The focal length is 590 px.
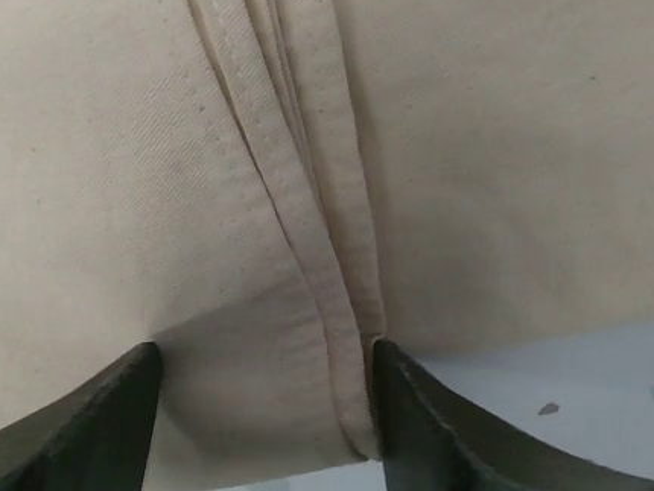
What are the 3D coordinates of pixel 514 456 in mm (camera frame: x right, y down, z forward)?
(25, 28, 79)

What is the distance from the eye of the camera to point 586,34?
0.397 ft

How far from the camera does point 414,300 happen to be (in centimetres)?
14.7

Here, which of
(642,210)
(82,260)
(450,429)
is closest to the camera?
(450,429)

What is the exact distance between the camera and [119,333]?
0.508ft

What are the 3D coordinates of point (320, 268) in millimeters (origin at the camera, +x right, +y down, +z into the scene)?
(-2, 5, 138)

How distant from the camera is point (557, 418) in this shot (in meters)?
0.151

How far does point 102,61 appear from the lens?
5.27 inches

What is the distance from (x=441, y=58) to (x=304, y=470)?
0.108m

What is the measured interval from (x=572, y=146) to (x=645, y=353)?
0.053 meters

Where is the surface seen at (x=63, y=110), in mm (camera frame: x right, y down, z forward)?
(-64, -33, 140)

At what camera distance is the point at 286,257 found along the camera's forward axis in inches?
5.40

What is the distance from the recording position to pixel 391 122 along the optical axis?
0.133 metres

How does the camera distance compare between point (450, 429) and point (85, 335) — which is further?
point (85, 335)

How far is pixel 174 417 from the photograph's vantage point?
0.519 feet

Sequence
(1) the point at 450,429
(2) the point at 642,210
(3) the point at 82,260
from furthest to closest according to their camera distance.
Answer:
(3) the point at 82,260 → (2) the point at 642,210 → (1) the point at 450,429

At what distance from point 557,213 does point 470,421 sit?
0.197 ft

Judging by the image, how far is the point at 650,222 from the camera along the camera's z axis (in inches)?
5.15

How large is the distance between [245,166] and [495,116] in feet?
0.182

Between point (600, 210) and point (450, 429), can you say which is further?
point (600, 210)

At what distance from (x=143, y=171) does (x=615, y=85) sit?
104mm
